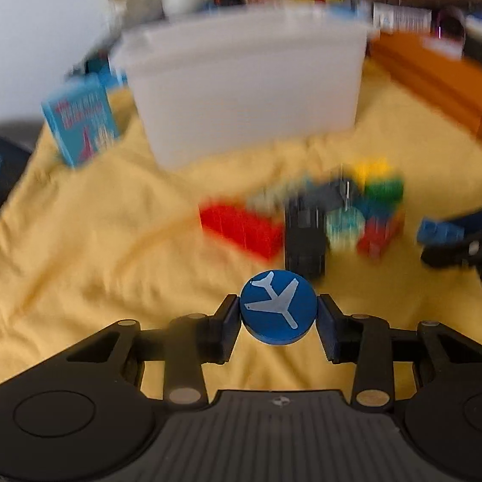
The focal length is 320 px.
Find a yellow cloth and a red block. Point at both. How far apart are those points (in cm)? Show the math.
Yellow cloth: pixel (86, 260), depth ≈ 24.4 cm
Red block: pixel (242, 228), depth ≈ 24.2 cm
Gap across the image ≈ 14.4 cm
Depth gap = 24.4 − 24.2 = 0.2 cm
Straight-line distance = √(gap across the image² + depth gap²) = √(14.4² + 0.2²) = 14.4 cm
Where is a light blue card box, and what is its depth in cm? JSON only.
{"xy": [79, 123], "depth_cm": 33.7}
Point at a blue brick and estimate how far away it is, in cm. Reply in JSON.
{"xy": [440, 231], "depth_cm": 19.3}
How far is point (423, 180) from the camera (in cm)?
30.5
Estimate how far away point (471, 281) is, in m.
0.22
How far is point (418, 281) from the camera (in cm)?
22.7
